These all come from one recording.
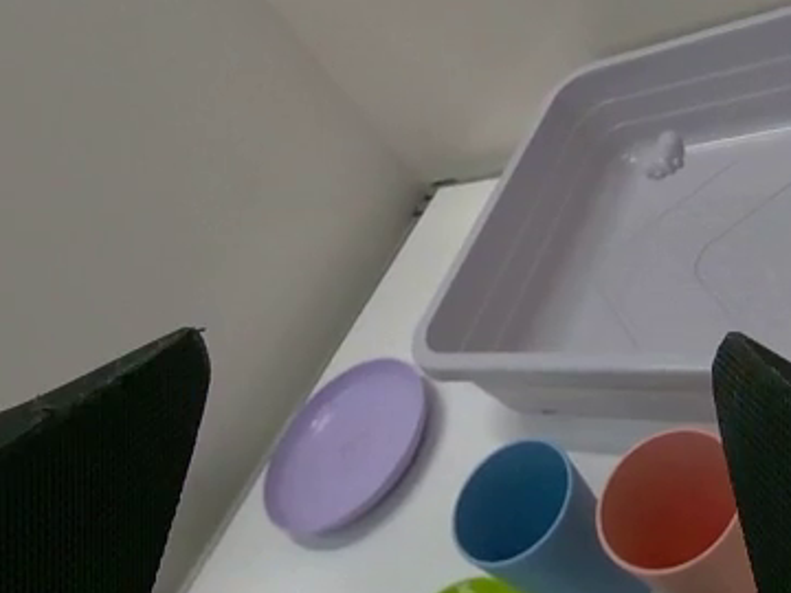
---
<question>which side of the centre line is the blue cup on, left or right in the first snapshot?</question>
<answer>right</answer>
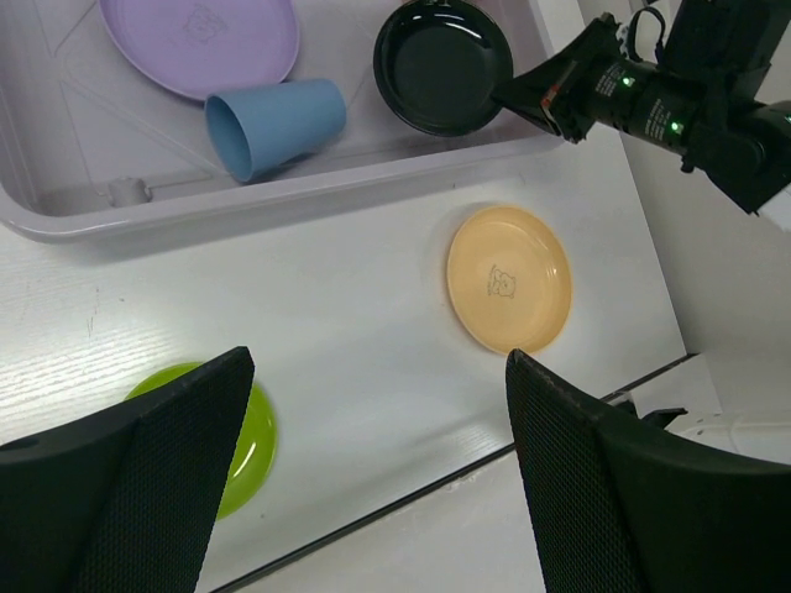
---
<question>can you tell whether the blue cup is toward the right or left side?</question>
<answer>left</answer>
